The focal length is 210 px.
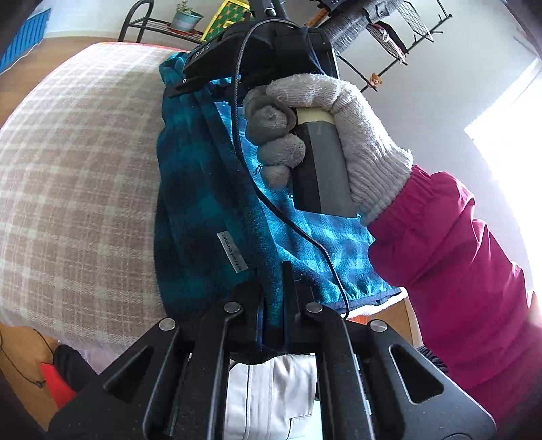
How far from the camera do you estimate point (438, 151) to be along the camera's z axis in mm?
1009

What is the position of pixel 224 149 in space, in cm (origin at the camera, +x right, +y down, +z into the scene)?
(-3.6, -5.1, 15.3)

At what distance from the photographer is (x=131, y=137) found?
8.42 inches

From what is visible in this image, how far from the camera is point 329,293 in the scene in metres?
0.23

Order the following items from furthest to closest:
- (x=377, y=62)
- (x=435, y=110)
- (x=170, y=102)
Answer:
(x=377, y=62) → (x=435, y=110) → (x=170, y=102)

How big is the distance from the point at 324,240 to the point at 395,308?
1208mm

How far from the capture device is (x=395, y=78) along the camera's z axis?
4.139 ft

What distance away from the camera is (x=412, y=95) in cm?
114.8

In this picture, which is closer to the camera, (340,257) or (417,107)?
(340,257)

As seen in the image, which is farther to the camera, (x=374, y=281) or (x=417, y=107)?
(x=417, y=107)

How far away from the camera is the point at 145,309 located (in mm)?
144

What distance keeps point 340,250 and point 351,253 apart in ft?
0.09

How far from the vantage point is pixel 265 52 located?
10.9cm

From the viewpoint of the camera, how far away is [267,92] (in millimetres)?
123

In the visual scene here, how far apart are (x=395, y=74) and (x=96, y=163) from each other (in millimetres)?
2028

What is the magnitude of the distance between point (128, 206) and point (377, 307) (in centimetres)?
41.0

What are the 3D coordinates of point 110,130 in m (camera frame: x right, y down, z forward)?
(-0.217, -0.113, 0.202)
